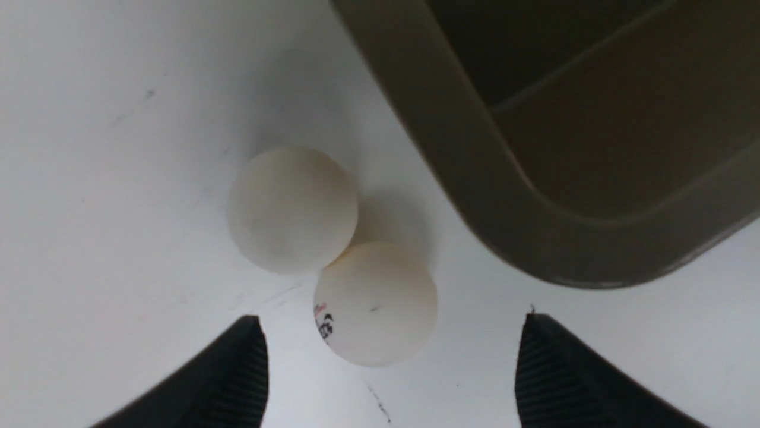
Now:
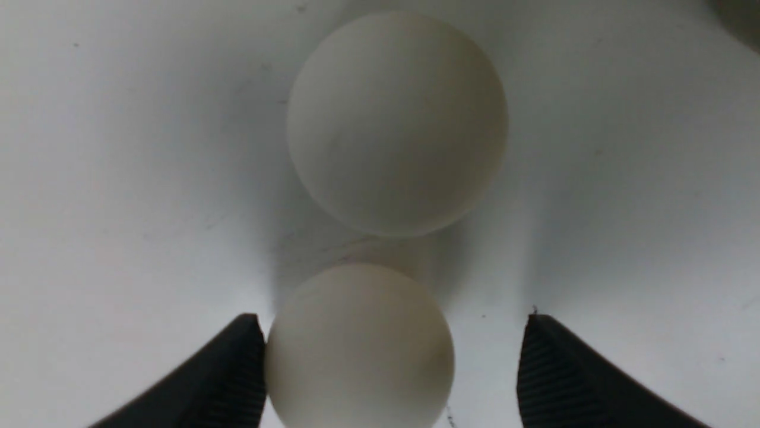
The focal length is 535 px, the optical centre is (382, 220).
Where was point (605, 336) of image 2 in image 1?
[464, 324]
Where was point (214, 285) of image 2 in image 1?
[190, 346]
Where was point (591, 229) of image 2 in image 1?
[433, 254]
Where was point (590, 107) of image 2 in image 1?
[410, 179]
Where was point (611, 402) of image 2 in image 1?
on the gripper
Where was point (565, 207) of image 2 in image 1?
[413, 243]
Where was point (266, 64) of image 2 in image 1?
[204, 191]
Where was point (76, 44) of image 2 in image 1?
[78, 202]
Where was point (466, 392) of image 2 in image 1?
[383, 387]
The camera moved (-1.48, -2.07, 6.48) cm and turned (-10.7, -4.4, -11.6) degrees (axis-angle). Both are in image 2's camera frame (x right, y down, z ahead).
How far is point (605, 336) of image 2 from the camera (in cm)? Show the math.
Match in image 1: (464, 324)
Lens distortion: small
Corrected for the turn = (464, 324) rotated by (10.7, 4.4, 11.6) degrees = (492, 242)
Shift in x = 492 − 605 = -113 px
Pixels from centre = 492 − 382 = 110 px
Depth = (focal length × move right − pixels from centre × move ahead) / shift = (535 × (-1.48) − 110 × 6.48) / (-113) = (-791.8 − 712.8) / (-113) = -1504.6 / (-113) = 13.3 cm
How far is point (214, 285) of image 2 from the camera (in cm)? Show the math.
Match in image 1: (190, 346)
Lens distortion: small
Corrected for the turn = (190, 346) rotated by (10.7, 4.4, 11.6) degrees = (228, 208)
Shift in y = 208 − 285 = -77 px
Pixels from centre = 208 − 220 = -12 px
Depth = (focal length × move down − pixels from centre × move ahead) / shift = (535 × (-2.07) − (-12) × 6.48) / (-77) = (-1107.45 − (-77.76)) / (-77) = -1029.69 / (-77) = 13.4 cm
